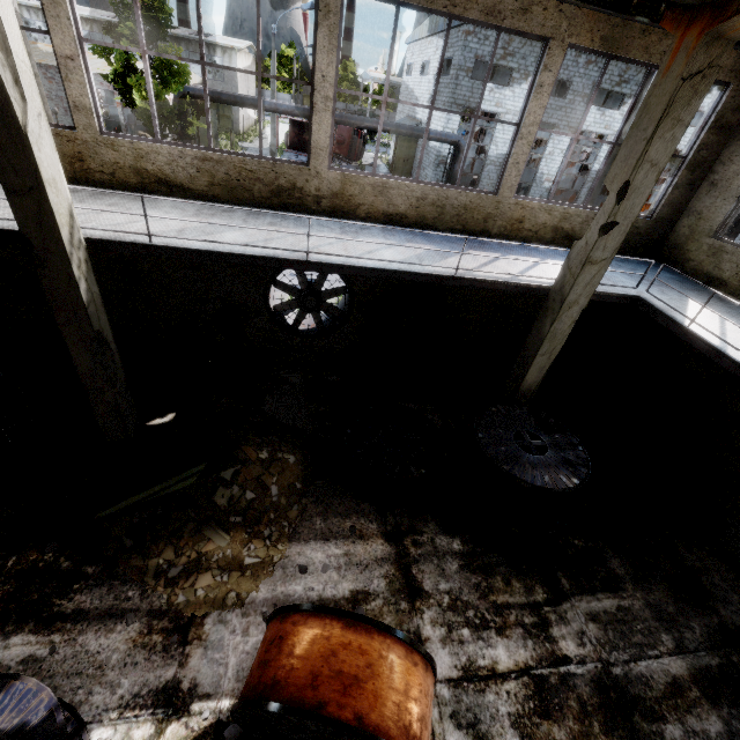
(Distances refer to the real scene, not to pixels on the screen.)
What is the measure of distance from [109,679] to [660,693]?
7.73 metres

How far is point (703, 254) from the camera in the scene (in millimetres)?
8422

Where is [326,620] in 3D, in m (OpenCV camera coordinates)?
(-0.45, 2.59, 3.83)

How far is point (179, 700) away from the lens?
4.63m

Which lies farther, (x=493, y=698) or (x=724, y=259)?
(x=724, y=259)

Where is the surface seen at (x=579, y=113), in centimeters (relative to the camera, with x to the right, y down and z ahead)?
(1546, -1887, 2727)

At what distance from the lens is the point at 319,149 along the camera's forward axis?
7203 mm

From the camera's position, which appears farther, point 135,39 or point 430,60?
point 430,60

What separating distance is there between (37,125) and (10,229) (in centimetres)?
173

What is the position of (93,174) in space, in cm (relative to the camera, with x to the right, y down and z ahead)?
(-524, -371, 700)

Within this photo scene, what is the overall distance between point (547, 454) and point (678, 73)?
18.4 feet

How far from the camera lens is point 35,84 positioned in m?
4.21

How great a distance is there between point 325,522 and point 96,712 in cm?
366

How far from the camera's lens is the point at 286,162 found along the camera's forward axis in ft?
24.0

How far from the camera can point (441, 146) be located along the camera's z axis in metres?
27.5

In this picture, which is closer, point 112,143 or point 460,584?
point 460,584

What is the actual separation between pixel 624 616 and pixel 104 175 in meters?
12.3

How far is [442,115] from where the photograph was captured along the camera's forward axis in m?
27.0

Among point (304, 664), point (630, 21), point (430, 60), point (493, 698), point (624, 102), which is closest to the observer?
point (304, 664)

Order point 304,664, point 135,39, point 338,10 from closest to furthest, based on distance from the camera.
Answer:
1. point 304,664
2. point 338,10
3. point 135,39

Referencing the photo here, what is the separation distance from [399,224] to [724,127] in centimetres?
713

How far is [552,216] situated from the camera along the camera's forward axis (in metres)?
8.59

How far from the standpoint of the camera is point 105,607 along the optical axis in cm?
527
